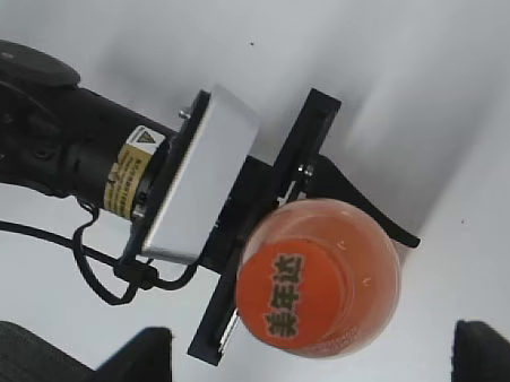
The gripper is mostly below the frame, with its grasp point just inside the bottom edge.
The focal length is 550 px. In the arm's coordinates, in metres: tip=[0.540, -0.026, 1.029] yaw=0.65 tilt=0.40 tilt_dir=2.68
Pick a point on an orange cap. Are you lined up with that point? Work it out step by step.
Orange cap: at (292, 293)
Where the gripper would land: (332, 338)
Gap right in the image ≈ -0.011 m
Gap up in the image ≈ 0.012 m
Image right, in the arm's axes = (cos(yaw), sin(yaw)) = (cos(0.65), sin(0.65)) = (0.796, 0.605)
Image up, in the arm's axes = (-sin(yaw), cos(yaw)) = (-0.605, 0.796)
Move = gap right × image right + gap up × image up = -0.011 × (0.796, 0.605) + 0.012 × (-0.605, 0.796) = (-0.016, 0.003) m
Target = tip + move = (0.540, -0.026) + (-0.016, 0.003) = (0.524, -0.023) m
Distance to move = √((-0.016)² + 0.003²) = 0.016 m
Lined up (within 0.02 m)? 0.016 < 0.02, so yes
